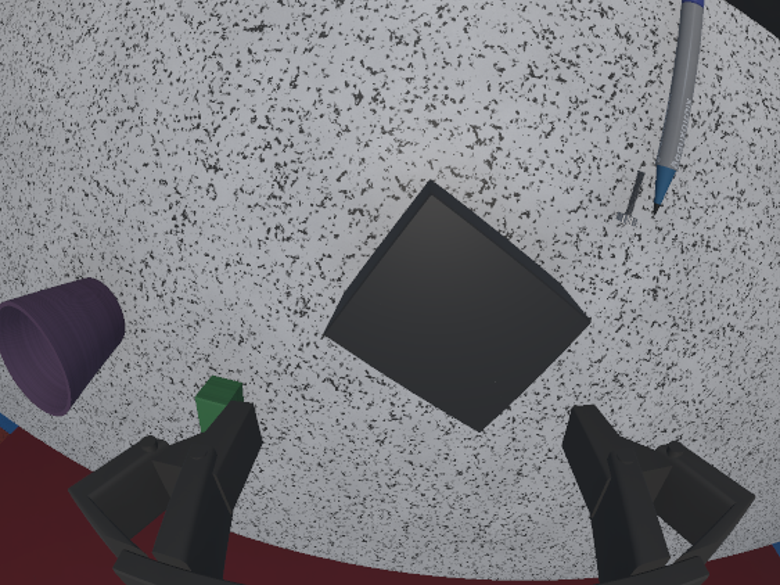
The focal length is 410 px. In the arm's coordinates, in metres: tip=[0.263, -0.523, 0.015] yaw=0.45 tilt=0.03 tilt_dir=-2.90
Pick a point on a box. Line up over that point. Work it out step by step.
Box: at (455, 311)
Going straight down, the gripper lands at: (418, 322)
Gap right in the image: about 0.015 m
Gap up in the image: about 0.005 m
Image right, in the arm's axes = (cos(yaw), sin(yaw)) = (cos(0.45), sin(0.45)) = (0.900, 0.435)
Image up, in the arm's axes = (-sin(yaw), cos(yaw)) = (-0.435, 0.900)
Move = gap right * image right + gap up * image up = 0.015 * (0.900, 0.435) + 0.005 * (-0.435, 0.900) = (0.011, 0.011) m
Goal = tip + move = (0.263, -0.523) + (0.011, 0.011) = (0.274, -0.512) m
Distance to move = sqrt(0.011^2 + 0.011^2) = 0.016 m
Lined up already (within 0.02 m)? 0.016 < 0.02, so yes
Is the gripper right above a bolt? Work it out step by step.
Bolt: at (632, 201)
Going straight down, the gripper lands at: (418, 322)
Gap right in the image: about 0.114 m
Gap up in the image: about 0.049 m
Image right, in the arm's axes = (cos(yaw), sin(yaw)) = (cos(0.45), sin(0.45)) = (0.900, 0.435)
Image up, in the arm's axes = (-sin(yaw), cos(yaw)) = (-0.435, 0.900)
Move = gap right * image right + gap up * image up = 0.114 * (0.900, 0.435) + 0.049 * (-0.435, 0.900) = (0.081, 0.094) m
Goal = tip + move = (0.263, -0.523) + (0.081, 0.094) = (0.344, -0.429) m
Distance to move = sqrt(0.081^2 + 0.094^2) = 0.124 m
Lined up (within 0.02 m)? 0.124 >= 0.02, so no
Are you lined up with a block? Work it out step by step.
Block: at (216, 398)
Going straight down, the gripper lands at: (418, 322)
Gap right in the image: about -0.127 m
Gap up in the image: about -0.075 m
Image right, in the arm's axes = (cos(yaw), sin(yaw)) = (cos(0.45), sin(0.45)) = (0.900, 0.435)
Image up, in the arm's axes = (-sin(yaw), cos(yaw)) = (-0.435, 0.900)
Move = gap right * image right + gap up * image up = -0.127 * (0.900, 0.435) + (-0.075) * (-0.435, 0.900) = (-0.082, -0.123) m
Goal = tip + move = (0.263, -0.523) + (-0.082, -0.123) = (0.181, -0.646) m
Distance to move = sqrt((-0.082)^2 + (-0.123)^2) = 0.148 m
Lined up (within 0.02 m)? 0.148 >= 0.02, so no
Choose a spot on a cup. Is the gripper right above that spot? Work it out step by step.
Cup: at (69, 330)
Going straight down, the gripper lands at: (418, 322)
Gap right in the image: about -0.207 m
Gap up in the image: about -0.018 m
Image right, in the arm's axes = (cos(yaw), sin(yaw)) = (cos(0.45), sin(0.45)) = (0.900, 0.435)
Image up, in the arm's axes = (-sin(yaw), cos(yaw)) = (-0.435, 0.900)
Move = gap right * image right + gap up * image up = -0.207 * (0.900, 0.435) + (-0.018) * (-0.435, 0.900) = (-0.178, -0.106) m
Goal = tip + move = (0.263, -0.523) + (-0.178, -0.106) = (0.085, -0.629) m
Distance to move = sqrt((-0.178)^2 + (-0.106)^2) = 0.207 m
Lined up (within 0.02 m)? 0.207 >= 0.02, so no
